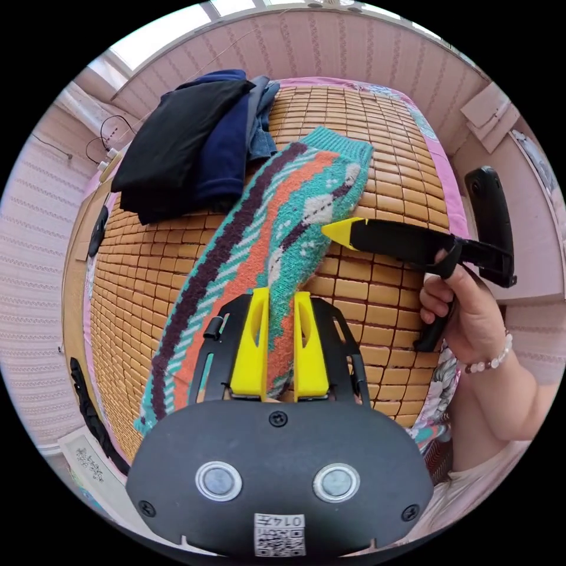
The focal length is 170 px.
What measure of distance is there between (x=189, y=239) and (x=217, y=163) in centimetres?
10.9

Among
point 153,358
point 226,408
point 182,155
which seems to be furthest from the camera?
point 153,358

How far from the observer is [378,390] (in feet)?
0.48

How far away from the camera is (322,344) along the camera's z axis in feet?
0.26

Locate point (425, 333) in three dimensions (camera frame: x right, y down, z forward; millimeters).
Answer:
(143, 45, 128)

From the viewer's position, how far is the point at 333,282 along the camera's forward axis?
16.6cm

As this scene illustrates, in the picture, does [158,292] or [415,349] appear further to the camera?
[158,292]

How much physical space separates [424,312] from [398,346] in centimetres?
4.6

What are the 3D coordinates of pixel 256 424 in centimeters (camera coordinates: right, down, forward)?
(-0.9, 4.4, 4.3)

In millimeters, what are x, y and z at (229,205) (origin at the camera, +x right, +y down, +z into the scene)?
(-69, -104, 186)

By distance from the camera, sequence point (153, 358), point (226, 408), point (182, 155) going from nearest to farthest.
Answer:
point (226, 408), point (182, 155), point (153, 358)

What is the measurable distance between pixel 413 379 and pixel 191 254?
320 millimetres

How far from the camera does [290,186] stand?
15.5 centimetres

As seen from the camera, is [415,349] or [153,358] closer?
[415,349]

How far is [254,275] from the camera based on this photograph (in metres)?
0.17

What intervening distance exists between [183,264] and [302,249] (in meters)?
0.17

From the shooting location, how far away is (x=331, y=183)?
0.15 metres

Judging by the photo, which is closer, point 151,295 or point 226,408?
point 226,408

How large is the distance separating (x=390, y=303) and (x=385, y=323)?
0.02 meters

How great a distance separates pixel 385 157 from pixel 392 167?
0.067 feet

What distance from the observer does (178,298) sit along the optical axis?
0.598ft

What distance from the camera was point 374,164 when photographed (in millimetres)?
166

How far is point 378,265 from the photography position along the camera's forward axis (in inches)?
6.23
